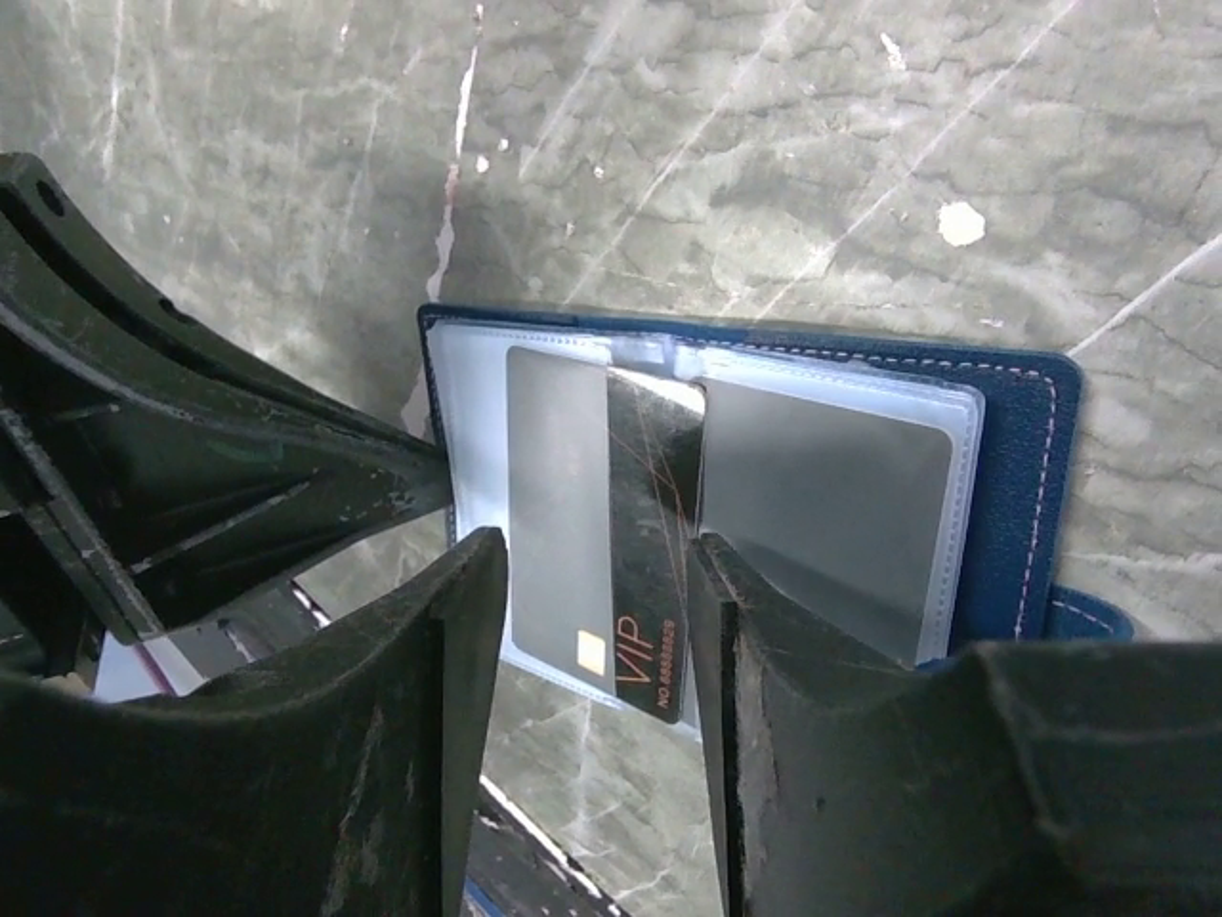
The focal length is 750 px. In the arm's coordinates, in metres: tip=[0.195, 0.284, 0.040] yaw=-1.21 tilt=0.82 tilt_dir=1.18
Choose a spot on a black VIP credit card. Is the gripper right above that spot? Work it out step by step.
Black VIP credit card: at (655, 415)
Going straight down, the gripper lands at: (672, 502)
Offset right in the picture ≈ -0.006 m
Offset up in the picture ≈ 0.019 m
Picture right, in the arm's axes = (cos(yaw), sin(yaw)) = (cos(-1.21), sin(-1.21)) = (0.353, -0.936)
Picture up, in the arm's axes = (-sin(yaw), cos(yaw)) = (0.936, 0.353)
Move = offset right * picture right + offset up * picture up = -0.006 * (0.353, -0.936) + 0.019 * (0.936, 0.353) = (0.016, 0.012) m
Target = tip + move = (0.195, 0.284) + (0.016, 0.012) = (0.211, 0.296) m
Length of the move = sqrt(0.016^2 + 0.012^2) = 0.02000 m
Lined up (within 0.02 m)? 0.02000 >= 0.02, so no
